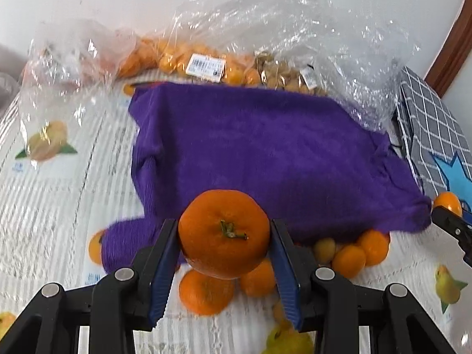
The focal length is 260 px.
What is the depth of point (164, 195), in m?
0.222
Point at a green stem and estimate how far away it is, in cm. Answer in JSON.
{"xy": [228, 227], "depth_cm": 10.0}
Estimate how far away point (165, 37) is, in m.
0.379
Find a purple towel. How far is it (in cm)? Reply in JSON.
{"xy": [332, 177], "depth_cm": 29.4}
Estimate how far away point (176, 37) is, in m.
0.381
